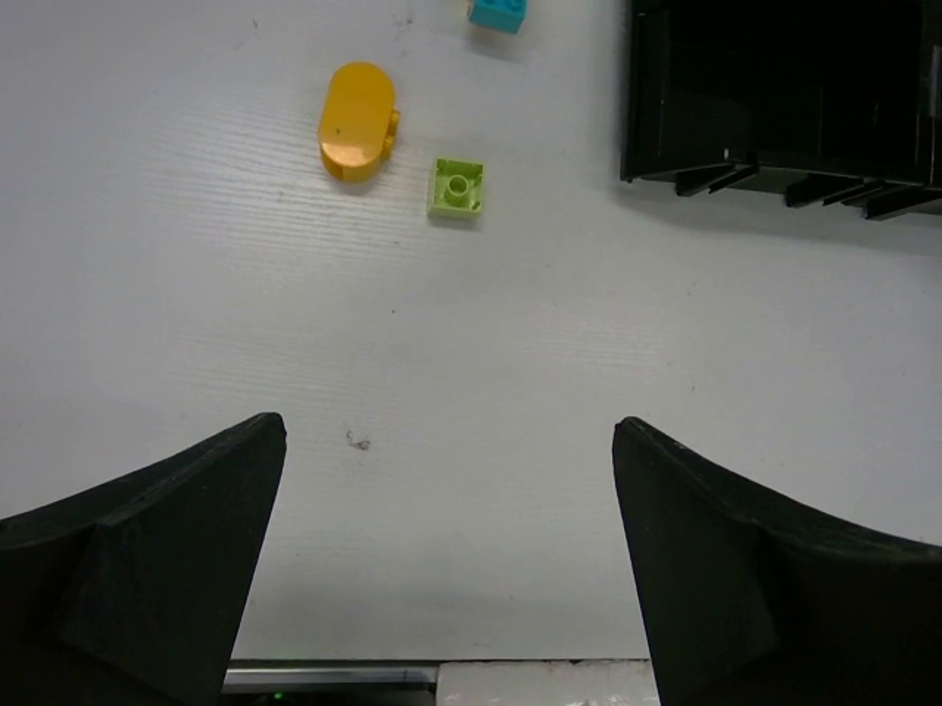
In this photo, is the orange rounded lego at (361,116) on the left or the right side of the gripper?
Left

Given the fingertips' 410 mm straight-line range, does the lime green lego at (457,184) lie out of range? True or false?
False

